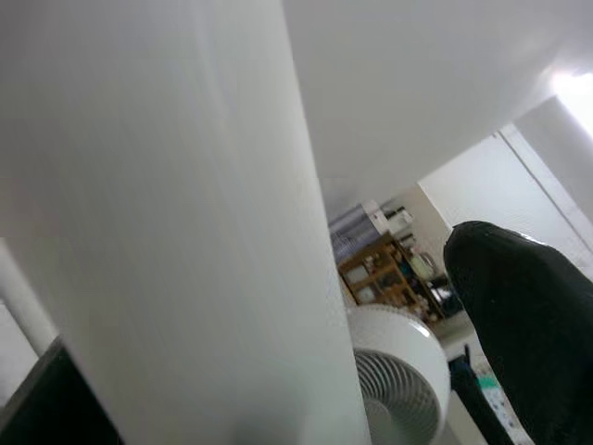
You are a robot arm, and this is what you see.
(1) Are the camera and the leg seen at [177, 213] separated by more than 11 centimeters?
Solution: no
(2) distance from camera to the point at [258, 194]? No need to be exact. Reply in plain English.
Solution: 6 centimeters, roughly.
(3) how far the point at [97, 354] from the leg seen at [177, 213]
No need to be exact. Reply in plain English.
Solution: I'd say 3 centimeters.
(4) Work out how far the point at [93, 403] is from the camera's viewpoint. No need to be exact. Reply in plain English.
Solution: Depth: 6 centimeters.
